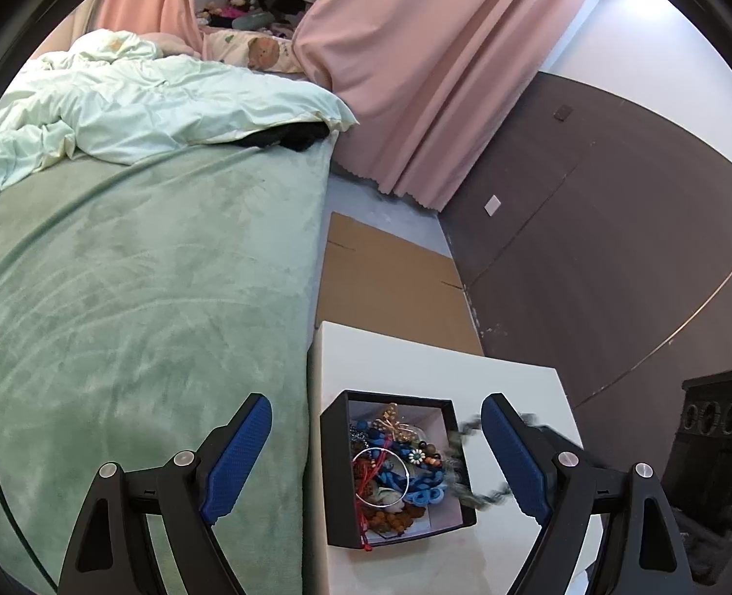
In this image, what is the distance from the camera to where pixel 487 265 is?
4.113 ft

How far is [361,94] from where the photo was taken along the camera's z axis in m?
1.208

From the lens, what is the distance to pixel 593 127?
30.64 inches

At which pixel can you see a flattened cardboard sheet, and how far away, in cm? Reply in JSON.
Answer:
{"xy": [390, 286], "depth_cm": 115.0}

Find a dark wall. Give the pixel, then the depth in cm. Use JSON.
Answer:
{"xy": [614, 242], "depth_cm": 67.6}

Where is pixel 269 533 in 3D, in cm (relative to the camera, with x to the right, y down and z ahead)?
(-7.2, 17.0, 16.0)

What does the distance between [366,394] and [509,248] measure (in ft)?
3.762

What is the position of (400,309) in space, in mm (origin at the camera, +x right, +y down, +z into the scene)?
(124, 44, 1087)

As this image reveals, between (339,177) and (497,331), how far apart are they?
118.9cm

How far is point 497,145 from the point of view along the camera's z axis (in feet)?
4.504

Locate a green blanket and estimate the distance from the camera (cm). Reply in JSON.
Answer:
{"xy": [153, 316], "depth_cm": 22.8}

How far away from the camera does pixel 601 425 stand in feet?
1.865

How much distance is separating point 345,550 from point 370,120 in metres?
1.553

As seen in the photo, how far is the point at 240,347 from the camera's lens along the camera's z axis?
0.255 meters

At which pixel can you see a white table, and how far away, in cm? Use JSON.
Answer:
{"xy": [509, 385], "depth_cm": 38.6}

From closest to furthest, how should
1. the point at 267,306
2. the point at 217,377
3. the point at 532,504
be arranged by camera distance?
the point at 532,504 < the point at 217,377 < the point at 267,306

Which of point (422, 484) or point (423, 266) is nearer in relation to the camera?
point (422, 484)

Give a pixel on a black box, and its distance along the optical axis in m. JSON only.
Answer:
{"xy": [333, 466], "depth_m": 0.190}

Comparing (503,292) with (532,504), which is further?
(503,292)

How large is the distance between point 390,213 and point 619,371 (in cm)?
130.7

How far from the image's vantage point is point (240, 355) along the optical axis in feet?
0.821

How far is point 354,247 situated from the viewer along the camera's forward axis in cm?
122.6
